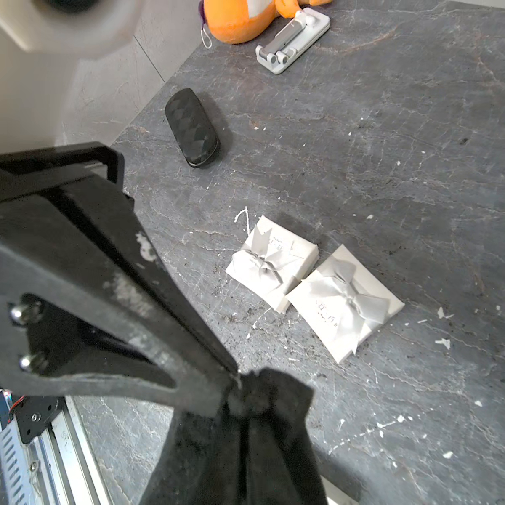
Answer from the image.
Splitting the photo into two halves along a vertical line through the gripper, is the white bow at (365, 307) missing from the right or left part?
left
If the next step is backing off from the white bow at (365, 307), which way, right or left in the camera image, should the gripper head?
left
